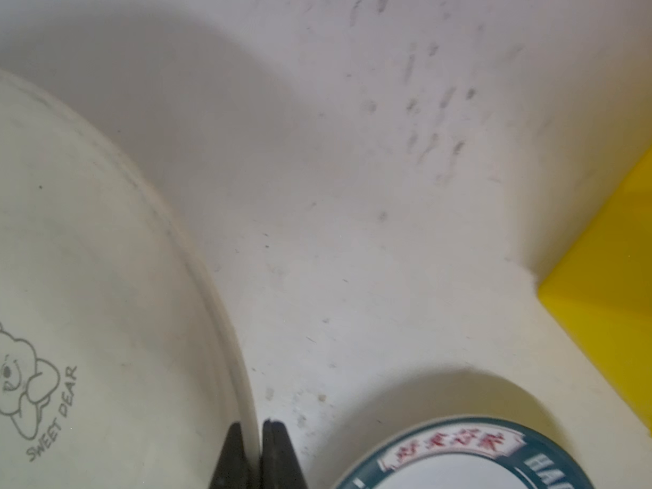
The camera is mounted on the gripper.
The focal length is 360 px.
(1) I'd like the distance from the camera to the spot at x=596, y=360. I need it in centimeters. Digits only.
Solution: 22.8
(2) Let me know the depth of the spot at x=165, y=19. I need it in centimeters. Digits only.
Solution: 15.2
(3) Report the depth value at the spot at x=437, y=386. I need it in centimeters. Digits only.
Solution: 20.7
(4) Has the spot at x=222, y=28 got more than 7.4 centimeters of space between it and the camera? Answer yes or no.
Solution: yes
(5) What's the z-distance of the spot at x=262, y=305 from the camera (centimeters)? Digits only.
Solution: 17.4
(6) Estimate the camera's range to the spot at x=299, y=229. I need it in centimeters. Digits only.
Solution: 17.8
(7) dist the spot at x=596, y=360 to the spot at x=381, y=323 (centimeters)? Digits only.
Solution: 12.3
